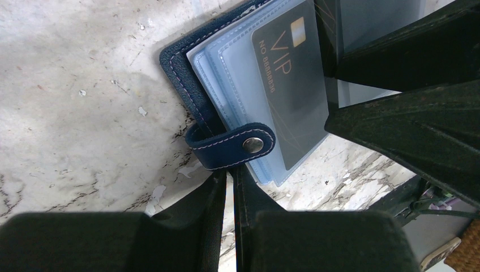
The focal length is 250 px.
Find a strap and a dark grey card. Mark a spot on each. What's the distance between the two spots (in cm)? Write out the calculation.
Strap: at (225, 150), depth ≈ 11.7 cm
Dark grey card: at (285, 39), depth ≈ 11.6 cm
Offset across the image ≈ 6.0 cm
Depth offset = 11.7 − 11.6 = 0.1 cm
Straight-line distance = √(offset across the image² + depth offset²) = √(6.0² + 0.1²) = 6.0 cm
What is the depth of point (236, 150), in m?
0.118
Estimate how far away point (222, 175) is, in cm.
12.5
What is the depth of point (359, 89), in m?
0.160
